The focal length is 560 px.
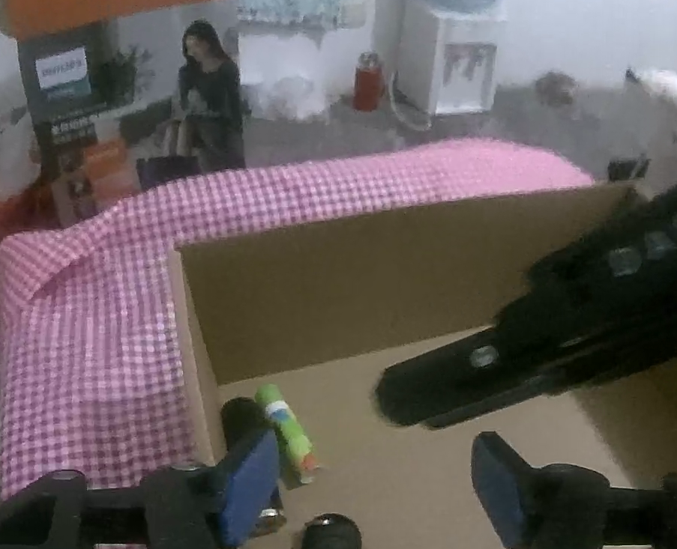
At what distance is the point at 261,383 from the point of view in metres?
0.359

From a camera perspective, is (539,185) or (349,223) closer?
(349,223)

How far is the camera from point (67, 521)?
81 mm

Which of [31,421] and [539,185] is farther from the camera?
[539,185]

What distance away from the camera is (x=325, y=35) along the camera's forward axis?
1750 mm

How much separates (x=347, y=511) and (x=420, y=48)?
66.09 inches

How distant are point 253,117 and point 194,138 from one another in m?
0.608

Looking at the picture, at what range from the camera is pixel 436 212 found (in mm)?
328

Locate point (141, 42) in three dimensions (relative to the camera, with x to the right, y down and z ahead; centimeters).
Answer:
(-38.1, -44.7, 97.3)

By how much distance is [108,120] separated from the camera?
1038mm

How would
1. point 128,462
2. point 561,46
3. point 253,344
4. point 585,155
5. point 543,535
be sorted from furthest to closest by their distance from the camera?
point 561,46
point 585,155
point 253,344
point 128,462
point 543,535

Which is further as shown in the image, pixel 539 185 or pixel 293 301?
pixel 539 185

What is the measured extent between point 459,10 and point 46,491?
1809 millimetres

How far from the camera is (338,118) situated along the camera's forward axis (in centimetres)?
174.9

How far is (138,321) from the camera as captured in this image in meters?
0.397

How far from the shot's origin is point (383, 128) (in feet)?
5.613

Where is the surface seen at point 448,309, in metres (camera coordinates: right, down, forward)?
(0.076, 0.024, 0.383)

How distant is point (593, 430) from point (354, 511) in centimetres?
16.6

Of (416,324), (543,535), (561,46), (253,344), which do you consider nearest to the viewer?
(543,535)

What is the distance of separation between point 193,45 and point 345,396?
90.9 cm

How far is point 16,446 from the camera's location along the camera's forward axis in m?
0.308

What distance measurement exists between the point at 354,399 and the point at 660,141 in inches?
27.00

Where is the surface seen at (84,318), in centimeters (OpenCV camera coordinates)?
(-19.3, 3.1, 39.7)
